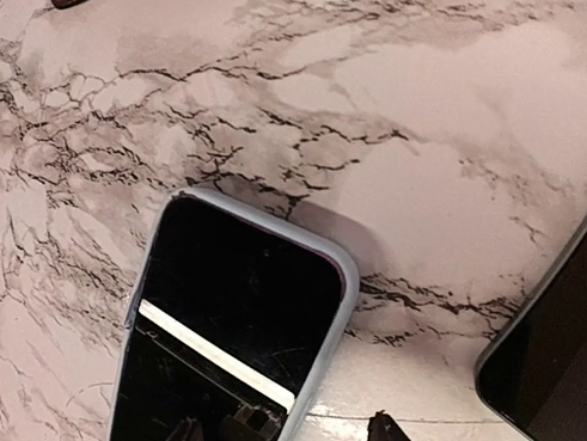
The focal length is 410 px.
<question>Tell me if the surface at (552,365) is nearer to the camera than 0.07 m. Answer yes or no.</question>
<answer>No</answer>
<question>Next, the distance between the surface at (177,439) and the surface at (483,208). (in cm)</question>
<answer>Roughly 10.4 cm</answer>
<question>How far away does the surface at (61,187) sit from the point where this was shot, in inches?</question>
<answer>Roughly 7.0 in</answer>
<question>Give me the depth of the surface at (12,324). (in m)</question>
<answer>Roughly 0.199 m</answer>
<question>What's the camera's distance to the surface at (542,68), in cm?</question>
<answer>Roughly 10.7 cm</answer>
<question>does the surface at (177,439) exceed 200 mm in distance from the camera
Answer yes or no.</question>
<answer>No</answer>
